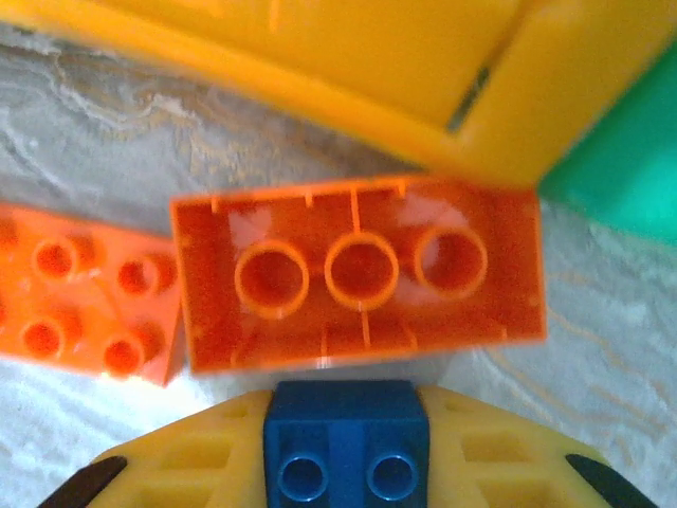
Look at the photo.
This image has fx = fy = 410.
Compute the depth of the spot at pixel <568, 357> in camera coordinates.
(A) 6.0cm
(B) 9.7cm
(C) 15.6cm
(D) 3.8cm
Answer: B
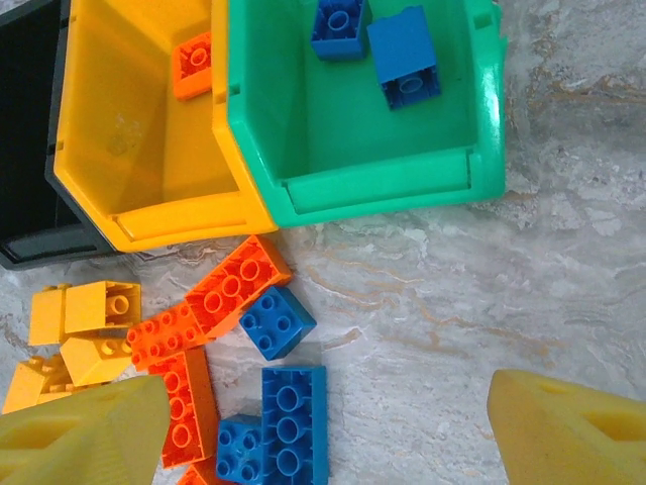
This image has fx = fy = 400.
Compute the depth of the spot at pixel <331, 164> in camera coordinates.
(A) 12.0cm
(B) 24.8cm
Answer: B
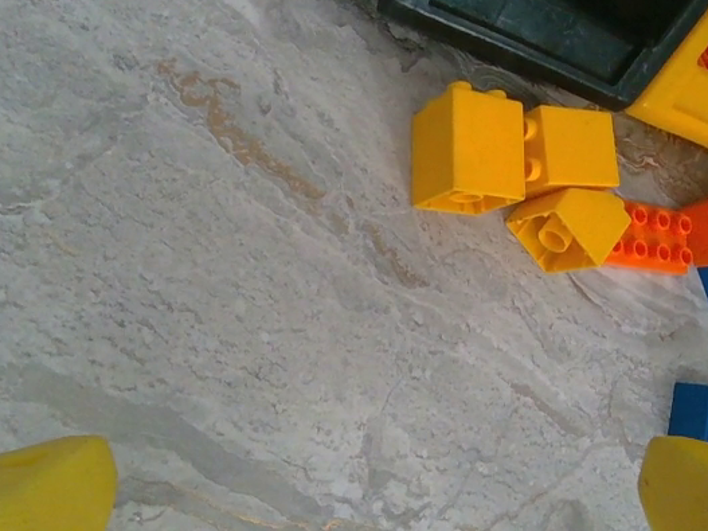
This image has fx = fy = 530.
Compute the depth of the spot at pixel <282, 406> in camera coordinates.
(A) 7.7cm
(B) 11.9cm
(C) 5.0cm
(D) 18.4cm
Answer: D
